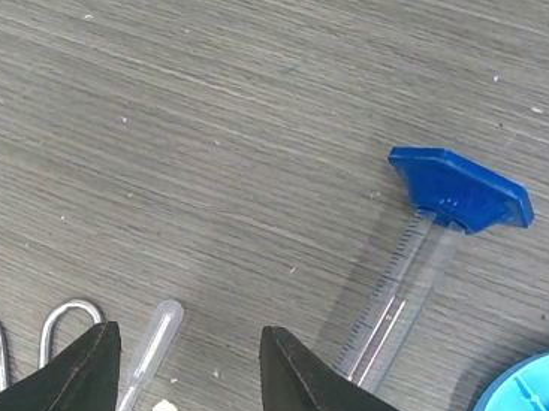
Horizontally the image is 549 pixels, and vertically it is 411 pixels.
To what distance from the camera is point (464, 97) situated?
0.889 feet

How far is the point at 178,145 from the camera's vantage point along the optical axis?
267mm

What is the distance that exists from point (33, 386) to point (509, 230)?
0.218 m

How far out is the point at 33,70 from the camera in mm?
273

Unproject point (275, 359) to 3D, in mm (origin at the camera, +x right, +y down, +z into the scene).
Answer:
(0, 32, 119)

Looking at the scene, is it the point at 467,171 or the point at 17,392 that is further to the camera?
the point at 467,171

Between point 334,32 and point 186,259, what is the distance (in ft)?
0.397

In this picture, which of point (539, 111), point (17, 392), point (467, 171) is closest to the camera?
point (17, 392)

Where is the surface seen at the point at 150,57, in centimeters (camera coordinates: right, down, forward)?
(-5.8, -6.8, 27.4)

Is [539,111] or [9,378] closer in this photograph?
[9,378]

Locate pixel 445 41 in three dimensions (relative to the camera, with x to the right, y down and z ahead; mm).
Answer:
(73, -71, 276)

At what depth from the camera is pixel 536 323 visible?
25.4cm

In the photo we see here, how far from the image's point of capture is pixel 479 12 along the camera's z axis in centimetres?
27.8

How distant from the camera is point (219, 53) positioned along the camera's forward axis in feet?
0.901

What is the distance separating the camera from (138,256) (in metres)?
0.257

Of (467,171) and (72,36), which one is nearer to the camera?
(467,171)

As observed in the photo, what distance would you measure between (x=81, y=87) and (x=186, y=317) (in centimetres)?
11.8

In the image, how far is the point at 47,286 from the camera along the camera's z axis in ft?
0.835

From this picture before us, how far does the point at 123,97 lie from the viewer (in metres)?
0.271

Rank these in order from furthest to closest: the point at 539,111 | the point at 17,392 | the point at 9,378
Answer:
the point at 539,111 > the point at 9,378 > the point at 17,392

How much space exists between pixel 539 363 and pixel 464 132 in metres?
0.100

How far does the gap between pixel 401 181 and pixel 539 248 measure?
0.206 feet

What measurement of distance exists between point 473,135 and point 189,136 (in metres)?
0.123
